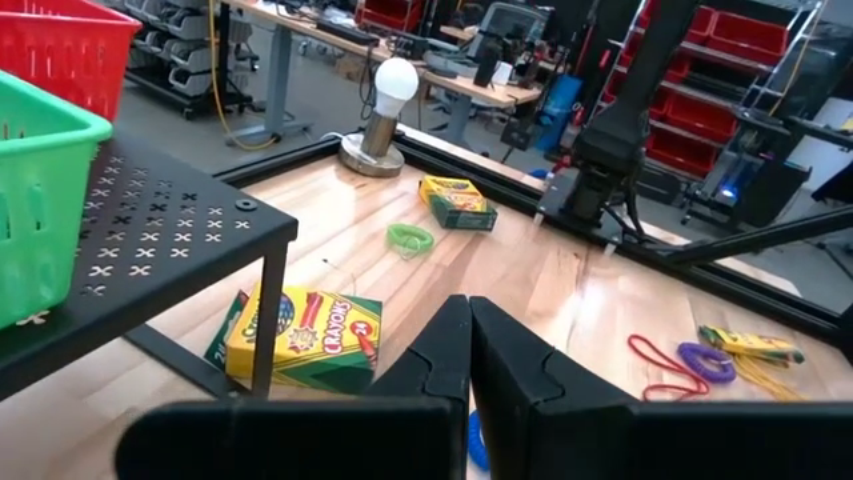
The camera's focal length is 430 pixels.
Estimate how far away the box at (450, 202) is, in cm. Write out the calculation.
True size ≈ 9.1 cm
Edge pixels: (423, 200), (492, 206)
Size in pixels = sqrt((492 - 423)^2 + (206 - 200)^2) = 69 px
Distance from the camera = focal length * true size / size in pixels = 430 * 9.1 / 69 = 56.7 cm
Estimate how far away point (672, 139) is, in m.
3.819
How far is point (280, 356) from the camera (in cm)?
27.5
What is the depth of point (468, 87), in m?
1.758
